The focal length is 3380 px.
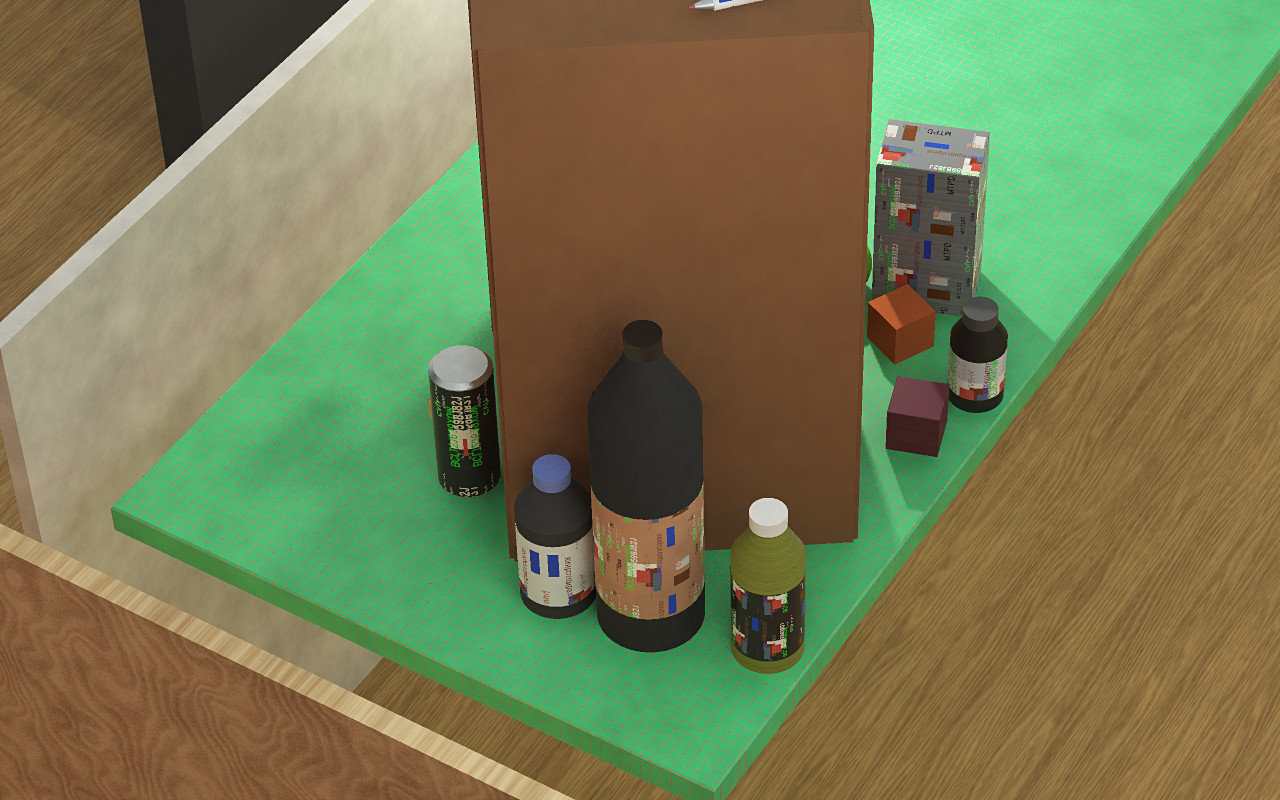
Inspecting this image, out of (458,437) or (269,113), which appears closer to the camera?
(458,437)

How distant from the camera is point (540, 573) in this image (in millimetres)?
2700

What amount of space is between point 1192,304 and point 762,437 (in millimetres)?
1371

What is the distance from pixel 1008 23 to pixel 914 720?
0.740 meters

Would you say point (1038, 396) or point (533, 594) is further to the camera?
point (1038, 396)

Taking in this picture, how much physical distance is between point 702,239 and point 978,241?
47.2cm

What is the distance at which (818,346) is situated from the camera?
8.624 ft

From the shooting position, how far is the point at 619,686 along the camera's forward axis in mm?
2683

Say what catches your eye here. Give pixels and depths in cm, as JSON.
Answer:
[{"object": "box", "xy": [930, 212], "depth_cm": 290.1}, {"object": "cube", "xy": [917, 416], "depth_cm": 282.8}]

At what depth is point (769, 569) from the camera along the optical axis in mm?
2610

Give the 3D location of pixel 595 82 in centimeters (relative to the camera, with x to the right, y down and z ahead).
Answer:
(-3.2, -22.9, 243.1)

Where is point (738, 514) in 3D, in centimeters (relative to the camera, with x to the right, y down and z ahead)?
(8.0, 9.3, 275.7)

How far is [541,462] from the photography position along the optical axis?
266.2 centimetres

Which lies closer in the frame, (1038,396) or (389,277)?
(389,277)

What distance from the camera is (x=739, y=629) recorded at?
266.8 centimetres

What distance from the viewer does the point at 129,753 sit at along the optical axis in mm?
2667

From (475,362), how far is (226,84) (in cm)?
139.1

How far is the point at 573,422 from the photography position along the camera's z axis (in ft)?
8.767
